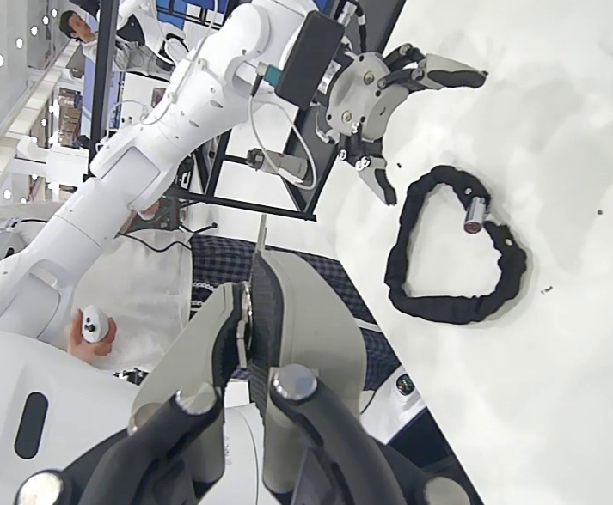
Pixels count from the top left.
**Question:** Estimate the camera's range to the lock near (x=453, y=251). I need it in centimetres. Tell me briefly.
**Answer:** Roughly 54.6 centimeters.

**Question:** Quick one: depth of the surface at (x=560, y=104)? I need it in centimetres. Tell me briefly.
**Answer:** Estimated at 44.6 centimeters.

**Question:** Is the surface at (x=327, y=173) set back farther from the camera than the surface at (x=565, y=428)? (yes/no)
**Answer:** yes

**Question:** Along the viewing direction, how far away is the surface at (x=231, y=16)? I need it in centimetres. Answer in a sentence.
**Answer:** It's roughly 46.1 centimeters from the lens.

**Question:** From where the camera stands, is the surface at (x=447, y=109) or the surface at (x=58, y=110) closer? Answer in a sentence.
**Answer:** The surface at (x=447, y=109) is in front.

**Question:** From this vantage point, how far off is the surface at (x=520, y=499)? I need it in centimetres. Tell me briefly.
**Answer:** Close to 41.4 centimeters.

